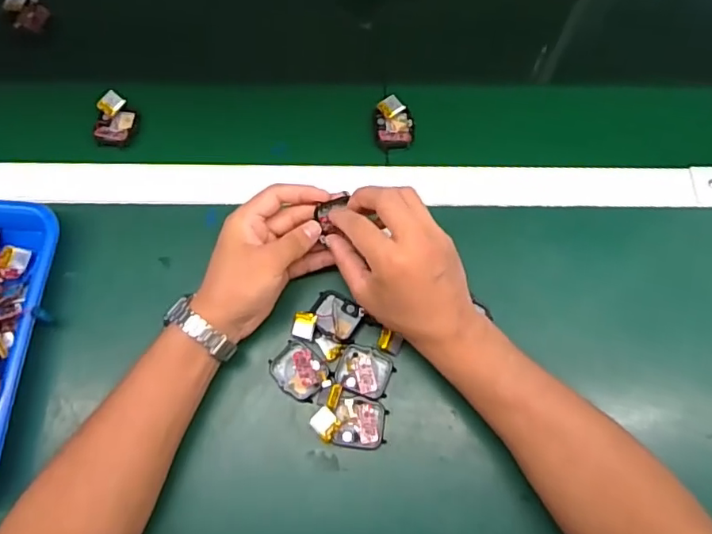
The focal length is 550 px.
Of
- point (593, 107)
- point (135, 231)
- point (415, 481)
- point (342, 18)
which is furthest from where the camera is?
point (342, 18)

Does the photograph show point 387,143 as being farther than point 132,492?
Yes

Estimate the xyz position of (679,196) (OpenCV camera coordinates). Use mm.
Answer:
(303, -66, 512)

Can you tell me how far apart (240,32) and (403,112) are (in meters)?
0.649

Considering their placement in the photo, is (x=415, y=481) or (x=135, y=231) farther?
(x=135, y=231)

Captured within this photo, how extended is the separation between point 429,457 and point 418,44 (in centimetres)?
98.4

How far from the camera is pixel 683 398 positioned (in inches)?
17.94

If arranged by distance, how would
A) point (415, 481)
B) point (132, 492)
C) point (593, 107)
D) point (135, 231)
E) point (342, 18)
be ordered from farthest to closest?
point (342, 18) > point (593, 107) > point (135, 231) > point (415, 481) > point (132, 492)

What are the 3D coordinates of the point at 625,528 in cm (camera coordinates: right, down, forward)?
(17.5, 17.1, 35.7)

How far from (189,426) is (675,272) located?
42.5 cm

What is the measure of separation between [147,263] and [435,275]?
0.259 meters

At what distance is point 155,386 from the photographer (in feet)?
1.297

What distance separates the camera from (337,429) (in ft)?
1.412

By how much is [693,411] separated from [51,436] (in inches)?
20.58

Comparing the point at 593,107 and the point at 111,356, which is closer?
the point at 111,356

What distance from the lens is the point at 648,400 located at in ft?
1.499

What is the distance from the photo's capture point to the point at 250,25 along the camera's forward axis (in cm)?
103.5

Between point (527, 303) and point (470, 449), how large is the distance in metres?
0.136

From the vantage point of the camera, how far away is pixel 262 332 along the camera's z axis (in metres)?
0.464

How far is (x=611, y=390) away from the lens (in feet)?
1.504

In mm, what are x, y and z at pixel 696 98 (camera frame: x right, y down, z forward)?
(361, -178, 580)

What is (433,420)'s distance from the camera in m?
0.446

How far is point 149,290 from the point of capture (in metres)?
0.483
